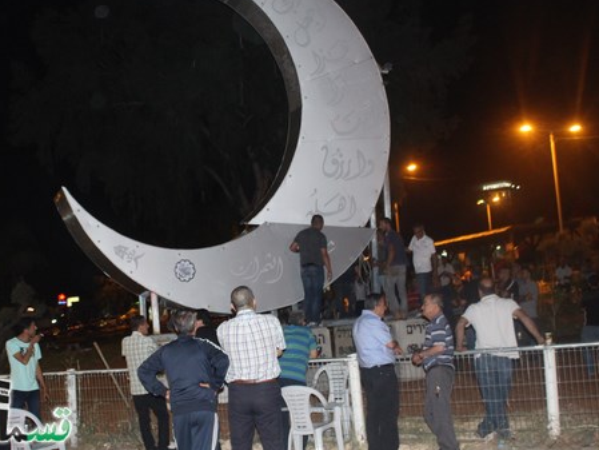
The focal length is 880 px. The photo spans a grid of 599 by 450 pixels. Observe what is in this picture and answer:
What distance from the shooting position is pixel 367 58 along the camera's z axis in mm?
13642

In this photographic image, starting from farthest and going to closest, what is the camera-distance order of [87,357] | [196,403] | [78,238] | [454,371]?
1. [87,357]
2. [78,238]
3. [454,371]
4. [196,403]

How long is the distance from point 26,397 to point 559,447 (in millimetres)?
5996

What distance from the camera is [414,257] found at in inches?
567

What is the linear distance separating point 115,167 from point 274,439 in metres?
19.2

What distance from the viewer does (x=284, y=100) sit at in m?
24.3

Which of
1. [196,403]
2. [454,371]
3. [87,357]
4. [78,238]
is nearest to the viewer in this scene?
[196,403]

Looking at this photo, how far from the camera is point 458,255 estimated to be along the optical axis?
3342cm

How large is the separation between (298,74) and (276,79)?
11257mm

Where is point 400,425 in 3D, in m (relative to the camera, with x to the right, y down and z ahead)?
(1.13, 2.23, 9.78)

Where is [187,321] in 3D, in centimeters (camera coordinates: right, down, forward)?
(-92, 79, 719)

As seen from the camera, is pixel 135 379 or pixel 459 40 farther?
pixel 459 40

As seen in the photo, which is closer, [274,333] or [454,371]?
[274,333]

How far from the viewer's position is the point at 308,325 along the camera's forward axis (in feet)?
41.2

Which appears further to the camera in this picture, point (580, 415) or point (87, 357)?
point (87, 357)

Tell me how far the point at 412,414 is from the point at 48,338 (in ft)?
88.7

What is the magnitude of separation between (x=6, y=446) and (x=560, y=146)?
44996mm

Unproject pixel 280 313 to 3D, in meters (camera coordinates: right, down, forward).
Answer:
(-0.33, 1.56, 15.55)

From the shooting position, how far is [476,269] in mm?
24768

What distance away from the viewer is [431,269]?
14645 millimetres

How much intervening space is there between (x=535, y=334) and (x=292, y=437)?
267cm

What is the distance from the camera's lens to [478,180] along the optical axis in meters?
52.8

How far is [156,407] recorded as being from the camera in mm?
9952
